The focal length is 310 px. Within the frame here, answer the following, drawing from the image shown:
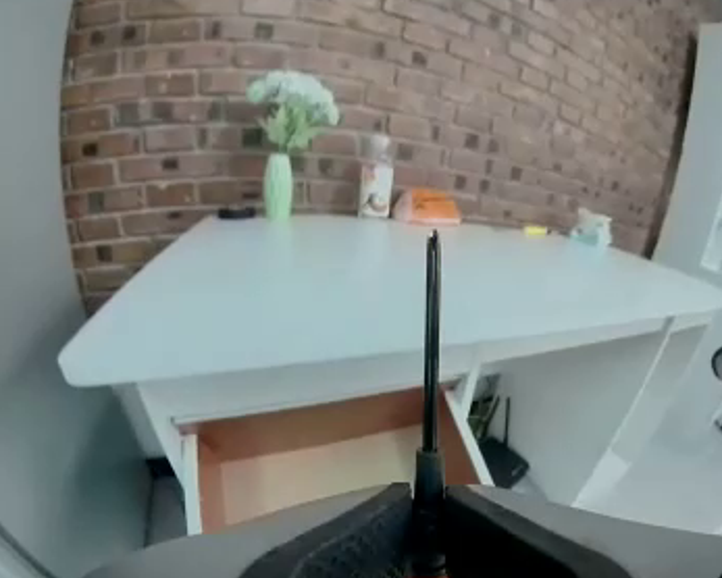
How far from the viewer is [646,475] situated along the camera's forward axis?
749mm

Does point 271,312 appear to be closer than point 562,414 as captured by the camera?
Yes

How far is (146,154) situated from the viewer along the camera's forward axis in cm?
62.4

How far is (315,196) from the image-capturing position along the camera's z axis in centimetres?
75.6

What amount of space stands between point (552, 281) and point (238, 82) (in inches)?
28.34

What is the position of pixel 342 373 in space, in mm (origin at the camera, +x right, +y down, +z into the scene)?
(-17, 71, 261)

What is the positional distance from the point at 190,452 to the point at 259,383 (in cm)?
10.8

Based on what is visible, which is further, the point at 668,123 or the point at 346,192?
the point at 668,123

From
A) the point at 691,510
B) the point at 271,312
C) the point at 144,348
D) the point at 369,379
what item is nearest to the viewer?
the point at 144,348

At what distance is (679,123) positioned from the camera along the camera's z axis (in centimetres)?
95.1

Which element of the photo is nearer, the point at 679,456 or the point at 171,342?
the point at 171,342

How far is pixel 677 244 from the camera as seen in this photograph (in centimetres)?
98.0

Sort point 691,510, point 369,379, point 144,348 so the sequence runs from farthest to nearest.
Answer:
point 691,510
point 369,379
point 144,348

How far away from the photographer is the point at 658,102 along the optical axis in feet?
2.908

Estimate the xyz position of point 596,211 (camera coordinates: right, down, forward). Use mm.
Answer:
(882, -332, 1002)

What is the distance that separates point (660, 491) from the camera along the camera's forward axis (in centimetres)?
66.8

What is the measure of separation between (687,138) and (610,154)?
1.731 feet

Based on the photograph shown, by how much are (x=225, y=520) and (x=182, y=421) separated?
0.467 feet

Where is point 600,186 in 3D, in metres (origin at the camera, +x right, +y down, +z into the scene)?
(0.873, -0.422, 0.965)

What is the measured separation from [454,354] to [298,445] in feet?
0.717

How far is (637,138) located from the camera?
92.6 cm

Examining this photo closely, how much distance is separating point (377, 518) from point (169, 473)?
3.676 ft

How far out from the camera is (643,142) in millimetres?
941
